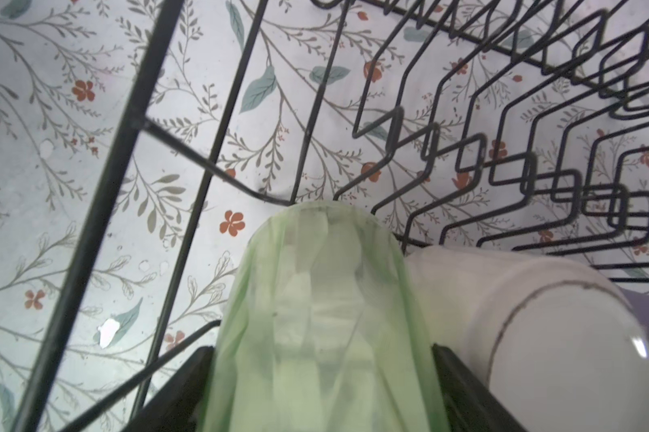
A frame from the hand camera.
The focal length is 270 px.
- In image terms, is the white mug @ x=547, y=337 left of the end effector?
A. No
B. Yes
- A
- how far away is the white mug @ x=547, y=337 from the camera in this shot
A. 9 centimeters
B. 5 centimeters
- A
